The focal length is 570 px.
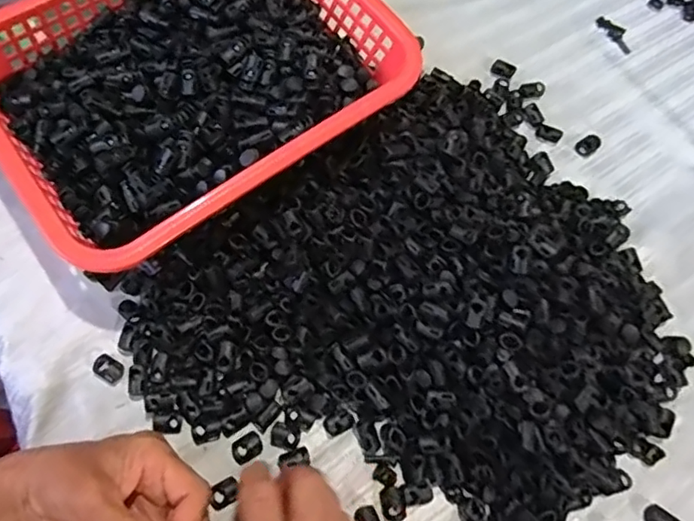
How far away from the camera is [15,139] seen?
35.6cm

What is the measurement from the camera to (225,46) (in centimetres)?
41.7

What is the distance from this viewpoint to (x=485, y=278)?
42.8 cm

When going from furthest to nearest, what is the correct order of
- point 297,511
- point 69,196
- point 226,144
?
point 226,144, point 69,196, point 297,511

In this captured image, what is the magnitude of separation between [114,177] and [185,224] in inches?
2.64

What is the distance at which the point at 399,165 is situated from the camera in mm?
432

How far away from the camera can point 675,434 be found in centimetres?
45.9

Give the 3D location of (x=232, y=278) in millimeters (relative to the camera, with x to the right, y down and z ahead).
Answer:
(-83, 12, 403)

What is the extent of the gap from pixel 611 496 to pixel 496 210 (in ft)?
0.672

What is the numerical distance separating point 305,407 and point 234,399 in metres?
0.049

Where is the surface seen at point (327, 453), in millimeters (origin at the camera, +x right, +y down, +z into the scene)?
(-17, 128, 406)

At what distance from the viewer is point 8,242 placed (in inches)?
15.52

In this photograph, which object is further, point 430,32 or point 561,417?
point 430,32

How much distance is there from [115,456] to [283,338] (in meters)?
0.129

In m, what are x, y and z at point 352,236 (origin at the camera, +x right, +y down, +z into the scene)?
(0.002, -0.018, 0.408)

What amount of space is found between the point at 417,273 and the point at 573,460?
0.148 metres

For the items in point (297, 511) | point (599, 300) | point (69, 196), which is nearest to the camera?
point (297, 511)

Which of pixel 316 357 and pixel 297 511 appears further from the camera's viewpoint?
pixel 316 357

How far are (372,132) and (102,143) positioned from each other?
0.662ft

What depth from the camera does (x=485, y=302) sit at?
416 mm

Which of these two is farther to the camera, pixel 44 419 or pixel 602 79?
pixel 602 79

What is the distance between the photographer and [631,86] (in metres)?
0.560

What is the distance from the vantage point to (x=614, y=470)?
0.433 metres
